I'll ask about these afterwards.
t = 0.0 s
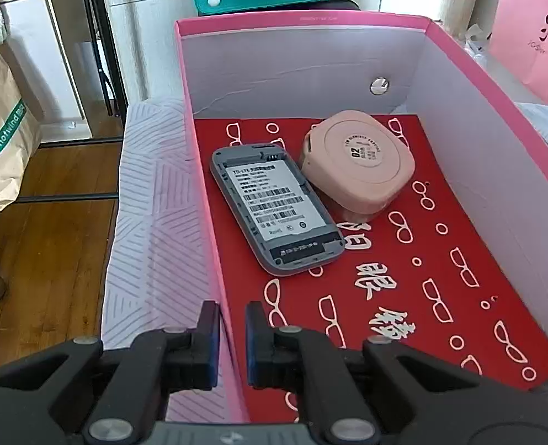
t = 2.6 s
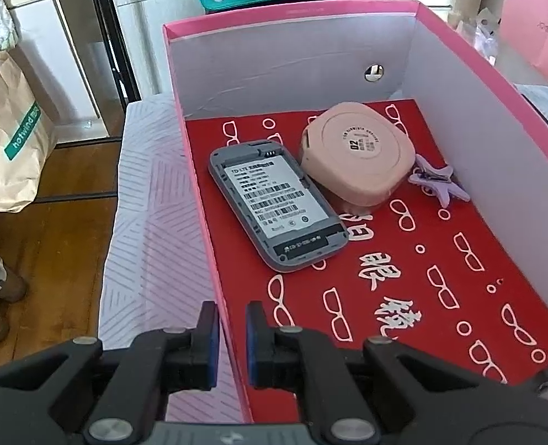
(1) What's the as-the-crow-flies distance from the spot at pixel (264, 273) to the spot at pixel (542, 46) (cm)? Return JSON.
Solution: {"result_cm": 95}
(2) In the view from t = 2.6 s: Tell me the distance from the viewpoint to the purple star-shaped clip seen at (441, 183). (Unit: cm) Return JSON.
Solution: {"result_cm": 29}
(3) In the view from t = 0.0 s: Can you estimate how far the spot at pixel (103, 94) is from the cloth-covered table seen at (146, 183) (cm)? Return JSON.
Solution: {"result_cm": 107}
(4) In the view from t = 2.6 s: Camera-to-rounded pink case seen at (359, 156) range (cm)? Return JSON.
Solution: {"result_cm": 27}
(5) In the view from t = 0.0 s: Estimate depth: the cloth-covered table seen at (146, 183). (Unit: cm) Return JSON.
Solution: {"result_cm": 30}
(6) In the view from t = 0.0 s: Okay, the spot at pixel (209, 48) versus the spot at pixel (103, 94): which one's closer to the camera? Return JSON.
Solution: {"result": "spot at pixel (209, 48)"}
